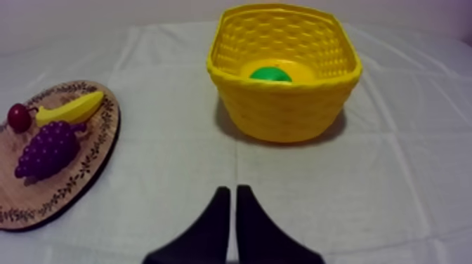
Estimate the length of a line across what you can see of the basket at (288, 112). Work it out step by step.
Actual span ≈ 16.5 cm
Edges: (207, 59), (355, 86)
Apparent span = √((355 − 207)² + (86 − 59)²) = 150 px
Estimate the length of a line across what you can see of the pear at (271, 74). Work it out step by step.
Actual span ≈ 4.7 cm
Edges: (251, 74), (286, 74)
Apparent span = 286 − 251 = 35 px
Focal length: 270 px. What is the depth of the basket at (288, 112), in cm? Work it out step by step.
Distance from the camera = focal length × actual span / apparent span = 270 × 16.5 / 150 = 29.7 cm
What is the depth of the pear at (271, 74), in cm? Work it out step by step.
Distance from the camera = focal length × actual span / apparent span = 270 × 4.7 / 35 = 36.3 cm
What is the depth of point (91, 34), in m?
0.59
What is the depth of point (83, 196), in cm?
28.9
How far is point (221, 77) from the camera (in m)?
0.27
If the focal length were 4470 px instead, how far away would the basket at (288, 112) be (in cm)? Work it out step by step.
Distance from the camera = focal length × actual span / apparent span = 4470 × 16.5 / 150 = 491.7 cm
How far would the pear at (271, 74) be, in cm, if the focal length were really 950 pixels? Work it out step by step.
Distance from the camera = focal length × actual span / apparent span = 950 × 4.7 / 35 = 127.6 cm
